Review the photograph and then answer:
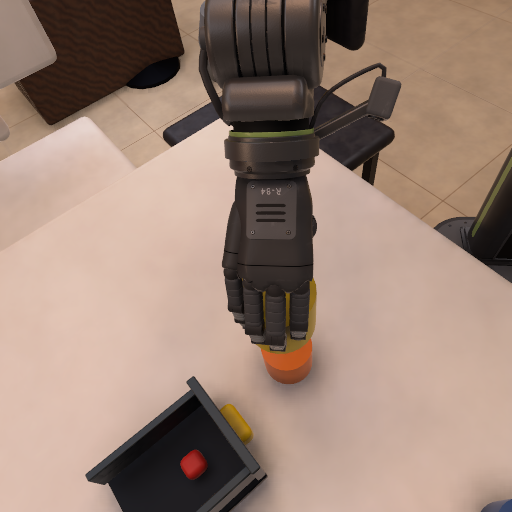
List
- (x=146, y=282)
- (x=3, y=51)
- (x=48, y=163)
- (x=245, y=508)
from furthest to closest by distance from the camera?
(x=48, y=163), (x=3, y=51), (x=146, y=282), (x=245, y=508)

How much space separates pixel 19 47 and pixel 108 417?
976 millimetres

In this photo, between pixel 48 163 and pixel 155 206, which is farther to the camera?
pixel 48 163

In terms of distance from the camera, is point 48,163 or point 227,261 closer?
point 227,261

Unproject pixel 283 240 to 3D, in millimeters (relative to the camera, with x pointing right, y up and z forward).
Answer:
(19, 10, 285)

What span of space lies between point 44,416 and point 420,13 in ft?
8.67

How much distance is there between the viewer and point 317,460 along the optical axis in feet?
1.74

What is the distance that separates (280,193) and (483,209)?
1000 mm

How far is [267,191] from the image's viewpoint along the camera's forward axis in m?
0.28

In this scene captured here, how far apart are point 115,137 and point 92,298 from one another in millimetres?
1551

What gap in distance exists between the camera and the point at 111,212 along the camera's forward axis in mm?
802

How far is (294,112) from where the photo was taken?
25.4 cm

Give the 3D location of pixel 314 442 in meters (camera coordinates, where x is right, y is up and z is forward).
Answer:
(0.075, -0.240, 0.542)

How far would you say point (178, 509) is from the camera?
0.50 metres

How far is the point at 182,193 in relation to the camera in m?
0.81

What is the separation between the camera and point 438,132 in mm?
1821

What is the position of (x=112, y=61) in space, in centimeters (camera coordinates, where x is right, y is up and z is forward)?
(-72.8, 98.6, 213.5)

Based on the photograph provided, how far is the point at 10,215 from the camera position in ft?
3.68

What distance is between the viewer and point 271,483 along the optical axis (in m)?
0.52

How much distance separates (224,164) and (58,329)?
0.43 metres

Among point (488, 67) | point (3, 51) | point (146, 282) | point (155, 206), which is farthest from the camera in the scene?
point (488, 67)

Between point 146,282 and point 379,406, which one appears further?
point 146,282

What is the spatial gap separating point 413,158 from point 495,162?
0.32 m
